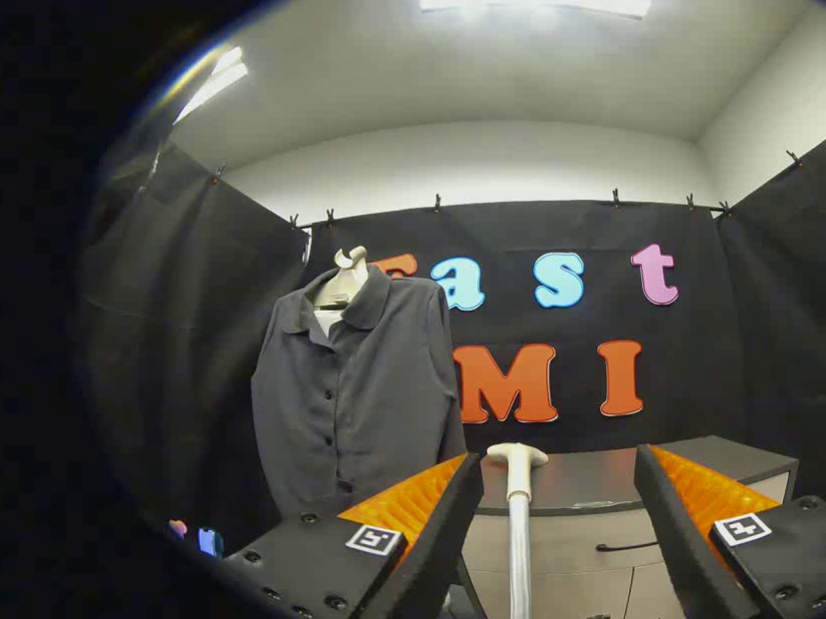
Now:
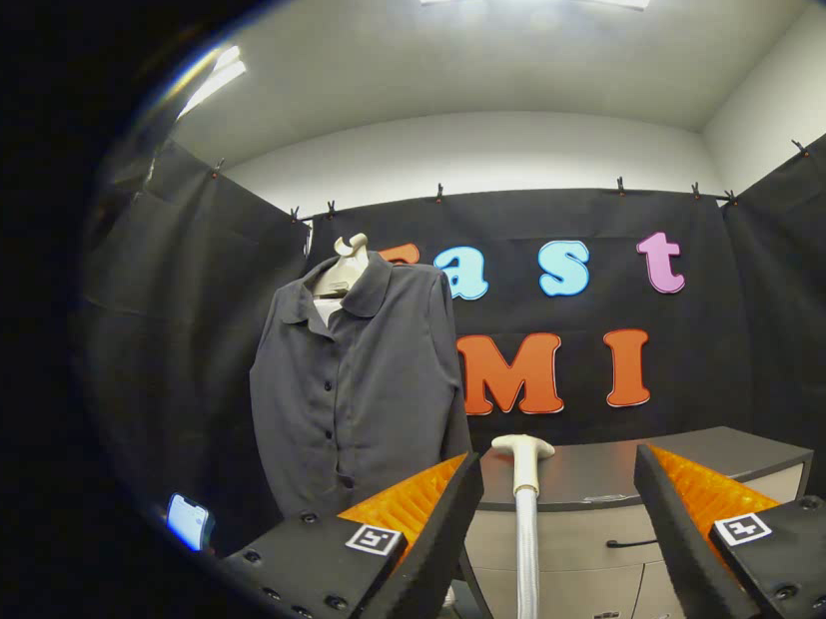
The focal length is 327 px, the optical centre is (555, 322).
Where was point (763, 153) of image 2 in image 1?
[758, 164]
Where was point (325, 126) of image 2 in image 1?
[325, 132]
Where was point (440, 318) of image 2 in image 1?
[438, 331]
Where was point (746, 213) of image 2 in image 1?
[740, 224]
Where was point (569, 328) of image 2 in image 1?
[564, 339]
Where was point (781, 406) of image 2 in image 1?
[773, 415]
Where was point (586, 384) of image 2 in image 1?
[580, 394]
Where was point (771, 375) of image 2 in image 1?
[764, 385]
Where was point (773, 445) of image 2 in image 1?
[761, 454]
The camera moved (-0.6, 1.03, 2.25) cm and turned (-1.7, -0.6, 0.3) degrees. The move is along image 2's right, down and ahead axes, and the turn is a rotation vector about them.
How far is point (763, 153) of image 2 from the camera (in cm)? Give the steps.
Same point in image 1: (758, 164)
Lens distortion: too large to triangulate
Depth by eye ≈ 168.5 cm
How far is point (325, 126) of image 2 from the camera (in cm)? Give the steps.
Same point in image 1: (325, 132)
Lens distortion: too large to triangulate
Depth by eye ≈ 205.1 cm
